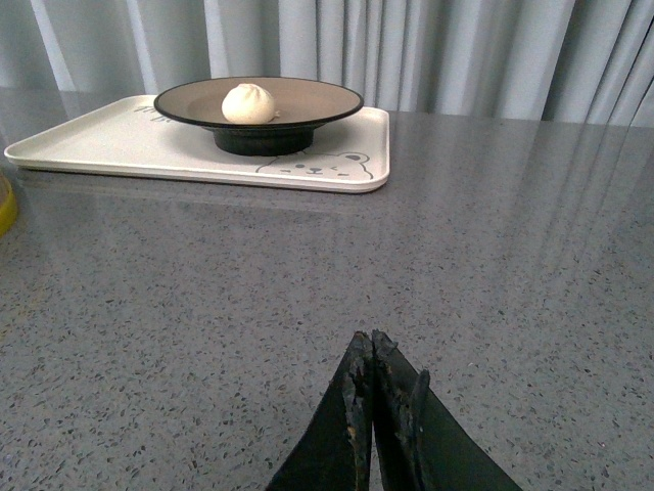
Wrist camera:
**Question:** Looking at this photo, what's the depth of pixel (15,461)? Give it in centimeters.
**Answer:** 15.3cm

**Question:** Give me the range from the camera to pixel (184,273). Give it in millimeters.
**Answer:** 256mm

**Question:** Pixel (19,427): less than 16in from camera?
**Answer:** Yes

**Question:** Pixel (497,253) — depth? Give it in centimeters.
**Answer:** 28.6cm

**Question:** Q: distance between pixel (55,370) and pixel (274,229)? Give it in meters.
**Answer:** 0.163m

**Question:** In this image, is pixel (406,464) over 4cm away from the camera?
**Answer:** Yes

